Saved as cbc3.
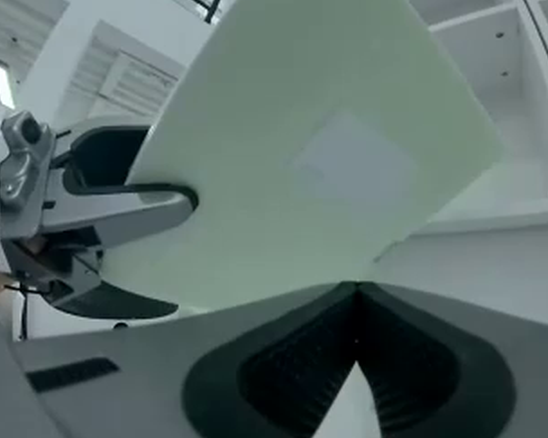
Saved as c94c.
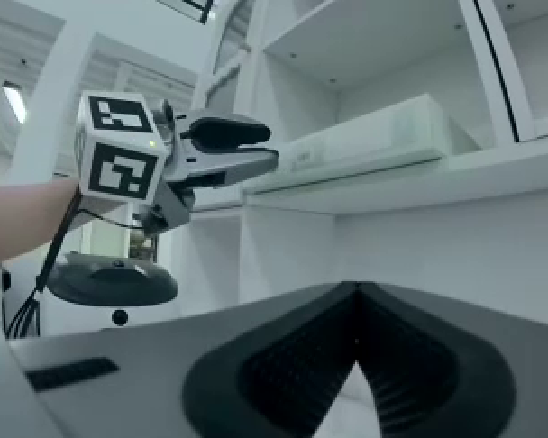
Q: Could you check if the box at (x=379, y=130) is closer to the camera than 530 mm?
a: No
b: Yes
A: b
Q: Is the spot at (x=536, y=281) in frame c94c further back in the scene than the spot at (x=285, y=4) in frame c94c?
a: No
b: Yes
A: a
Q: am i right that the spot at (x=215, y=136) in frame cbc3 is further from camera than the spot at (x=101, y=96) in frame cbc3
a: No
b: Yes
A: a
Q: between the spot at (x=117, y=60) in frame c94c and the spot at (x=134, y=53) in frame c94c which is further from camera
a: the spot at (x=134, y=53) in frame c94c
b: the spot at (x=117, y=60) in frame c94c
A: b
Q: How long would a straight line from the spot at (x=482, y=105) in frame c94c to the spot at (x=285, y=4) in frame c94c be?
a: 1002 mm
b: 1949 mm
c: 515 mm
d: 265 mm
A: c
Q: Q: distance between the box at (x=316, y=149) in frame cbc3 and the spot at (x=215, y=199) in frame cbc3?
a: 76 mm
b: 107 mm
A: a
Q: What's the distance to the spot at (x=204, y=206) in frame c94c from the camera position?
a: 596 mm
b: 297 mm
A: a
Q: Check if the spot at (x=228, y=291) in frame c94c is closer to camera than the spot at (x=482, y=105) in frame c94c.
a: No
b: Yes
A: a
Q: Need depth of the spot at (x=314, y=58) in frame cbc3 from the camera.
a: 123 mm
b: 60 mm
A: a
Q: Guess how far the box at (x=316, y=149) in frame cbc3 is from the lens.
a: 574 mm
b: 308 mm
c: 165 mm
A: c
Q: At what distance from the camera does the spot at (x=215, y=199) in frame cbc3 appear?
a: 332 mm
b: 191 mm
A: b
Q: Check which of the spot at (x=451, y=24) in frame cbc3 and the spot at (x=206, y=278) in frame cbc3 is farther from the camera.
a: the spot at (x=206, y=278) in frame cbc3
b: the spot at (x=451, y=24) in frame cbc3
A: b
